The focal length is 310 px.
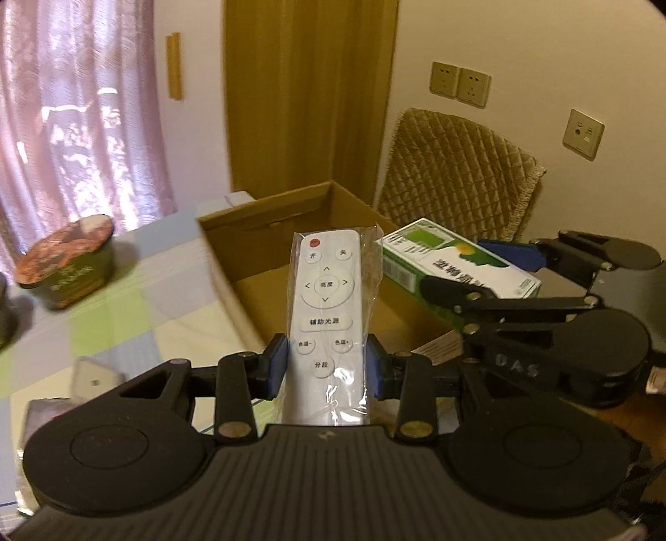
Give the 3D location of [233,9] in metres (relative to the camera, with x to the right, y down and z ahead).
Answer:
(-0.178, -0.489, 0.420)

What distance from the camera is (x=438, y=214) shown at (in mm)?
762

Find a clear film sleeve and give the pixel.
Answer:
(325, 316)

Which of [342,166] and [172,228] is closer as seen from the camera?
[172,228]

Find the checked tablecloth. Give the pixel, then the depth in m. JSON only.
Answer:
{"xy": [125, 308], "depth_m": 0.403}

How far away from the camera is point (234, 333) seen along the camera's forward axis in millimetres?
394

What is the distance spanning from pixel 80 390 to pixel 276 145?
2.049 ft

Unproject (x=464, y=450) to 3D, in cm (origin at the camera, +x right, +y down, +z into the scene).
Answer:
(2.8, 3.7, 5.0)

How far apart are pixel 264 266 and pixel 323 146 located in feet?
1.448

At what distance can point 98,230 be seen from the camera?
0.404 m

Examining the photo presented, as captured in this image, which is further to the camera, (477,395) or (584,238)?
(584,238)

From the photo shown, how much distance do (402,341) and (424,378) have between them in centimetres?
33.1

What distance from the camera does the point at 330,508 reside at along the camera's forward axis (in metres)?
0.040

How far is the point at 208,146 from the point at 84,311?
496mm

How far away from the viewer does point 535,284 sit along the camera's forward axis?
6.58 inches

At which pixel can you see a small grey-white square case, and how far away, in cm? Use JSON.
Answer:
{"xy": [93, 376], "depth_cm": 27.2}

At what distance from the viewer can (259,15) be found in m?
0.457

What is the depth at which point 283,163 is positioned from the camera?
72.2 cm

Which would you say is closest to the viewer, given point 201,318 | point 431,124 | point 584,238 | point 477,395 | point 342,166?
point 477,395

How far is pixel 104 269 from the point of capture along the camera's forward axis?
1.367ft
